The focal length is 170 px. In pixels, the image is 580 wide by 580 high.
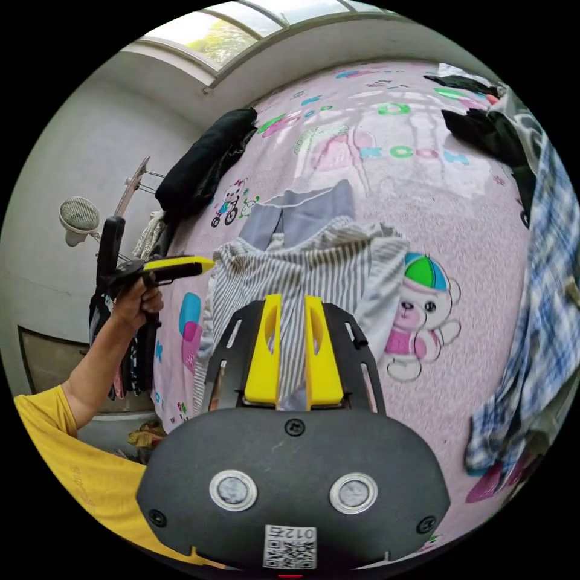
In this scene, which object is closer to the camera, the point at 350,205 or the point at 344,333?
the point at 344,333

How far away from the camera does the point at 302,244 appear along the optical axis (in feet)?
0.778

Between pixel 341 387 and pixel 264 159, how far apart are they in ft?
1.811

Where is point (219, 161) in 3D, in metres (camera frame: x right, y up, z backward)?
(-0.274, 0.512, -0.499)

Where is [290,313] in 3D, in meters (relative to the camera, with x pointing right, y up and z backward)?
(-0.001, -0.024, -0.227)

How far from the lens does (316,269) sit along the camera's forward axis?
8.77 inches

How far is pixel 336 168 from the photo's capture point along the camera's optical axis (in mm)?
254

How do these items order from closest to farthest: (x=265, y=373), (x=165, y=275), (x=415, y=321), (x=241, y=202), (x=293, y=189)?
1. (x=265, y=373)
2. (x=415, y=321)
3. (x=165, y=275)
4. (x=293, y=189)
5. (x=241, y=202)

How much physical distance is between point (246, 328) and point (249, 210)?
1.170 feet

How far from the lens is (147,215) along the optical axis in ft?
3.550

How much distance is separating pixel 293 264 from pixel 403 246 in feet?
0.470

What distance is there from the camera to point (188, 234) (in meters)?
0.570

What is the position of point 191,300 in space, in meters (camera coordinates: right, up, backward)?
(-0.278, -0.014, -0.427)

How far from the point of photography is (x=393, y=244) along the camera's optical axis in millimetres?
166

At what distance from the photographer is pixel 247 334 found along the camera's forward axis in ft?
0.276

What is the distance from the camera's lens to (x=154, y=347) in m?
0.567

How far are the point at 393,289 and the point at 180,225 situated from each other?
0.897m

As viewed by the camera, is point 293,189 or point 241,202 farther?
point 241,202

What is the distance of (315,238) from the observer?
0.224 m

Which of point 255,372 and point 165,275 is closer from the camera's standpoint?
point 255,372

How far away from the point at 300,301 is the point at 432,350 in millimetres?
172

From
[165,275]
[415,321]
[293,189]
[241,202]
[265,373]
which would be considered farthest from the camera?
[241,202]

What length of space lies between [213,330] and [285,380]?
18.2 cm
